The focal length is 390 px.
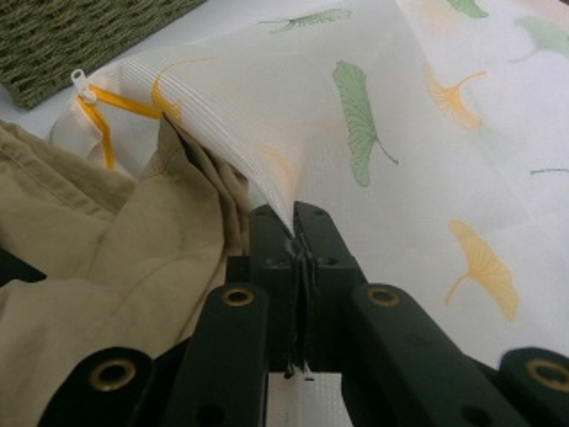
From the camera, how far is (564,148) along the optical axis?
0.264m

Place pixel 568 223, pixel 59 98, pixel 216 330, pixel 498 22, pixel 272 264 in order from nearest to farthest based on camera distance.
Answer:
pixel 216 330 → pixel 272 264 → pixel 568 223 → pixel 59 98 → pixel 498 22

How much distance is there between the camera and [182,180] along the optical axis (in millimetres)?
179

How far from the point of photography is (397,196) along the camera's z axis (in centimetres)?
23.8

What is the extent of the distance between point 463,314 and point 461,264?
0.092ft

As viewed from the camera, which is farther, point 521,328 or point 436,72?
point 436,72

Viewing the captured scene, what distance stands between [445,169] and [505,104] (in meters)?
0.077

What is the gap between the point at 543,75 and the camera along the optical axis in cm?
29.3

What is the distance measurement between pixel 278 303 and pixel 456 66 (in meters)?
0.279

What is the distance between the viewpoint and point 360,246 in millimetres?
219

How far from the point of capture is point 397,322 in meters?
0.065

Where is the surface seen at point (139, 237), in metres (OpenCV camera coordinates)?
(-0.065, 0.011, 0.168)

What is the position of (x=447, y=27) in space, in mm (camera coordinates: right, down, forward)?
(127, -146, 312)

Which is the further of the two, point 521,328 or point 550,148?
point 550,148

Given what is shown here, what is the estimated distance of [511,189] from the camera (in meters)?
0.249

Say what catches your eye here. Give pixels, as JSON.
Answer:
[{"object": "garment", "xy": [98, 267]}]

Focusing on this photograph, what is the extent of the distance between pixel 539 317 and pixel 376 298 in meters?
0.186

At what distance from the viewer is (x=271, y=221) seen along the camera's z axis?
0.102m
